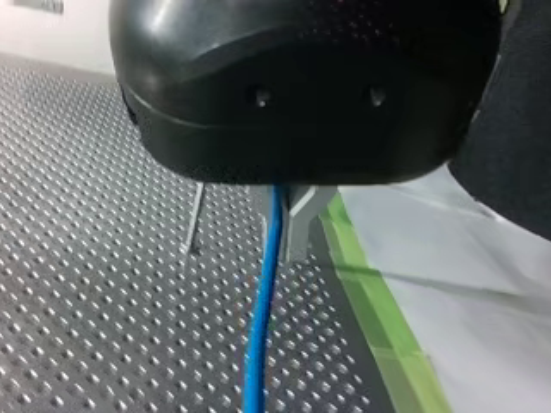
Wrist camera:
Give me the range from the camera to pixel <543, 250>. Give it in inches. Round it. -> 29 in.
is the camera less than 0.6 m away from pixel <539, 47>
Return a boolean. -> False
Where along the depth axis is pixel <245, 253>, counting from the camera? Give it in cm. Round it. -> 52 cm.
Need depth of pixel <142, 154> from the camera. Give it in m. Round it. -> 0.65 m.
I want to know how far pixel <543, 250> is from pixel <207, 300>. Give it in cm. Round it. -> 52 cm.
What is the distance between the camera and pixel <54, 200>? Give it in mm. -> 511 mm.
